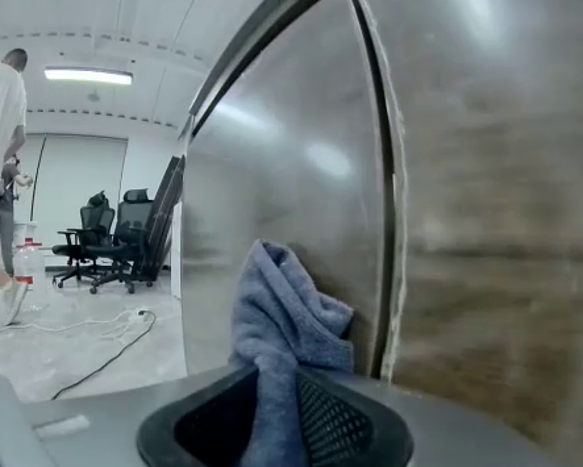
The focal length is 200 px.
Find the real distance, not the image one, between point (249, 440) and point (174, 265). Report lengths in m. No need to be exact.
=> 1.75m
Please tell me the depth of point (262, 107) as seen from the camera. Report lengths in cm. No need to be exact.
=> 16cm
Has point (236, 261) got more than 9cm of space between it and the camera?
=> Yes
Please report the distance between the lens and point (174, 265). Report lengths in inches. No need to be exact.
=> 60in
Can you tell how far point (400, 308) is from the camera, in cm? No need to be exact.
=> 7cm
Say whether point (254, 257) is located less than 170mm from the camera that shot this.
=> Yes
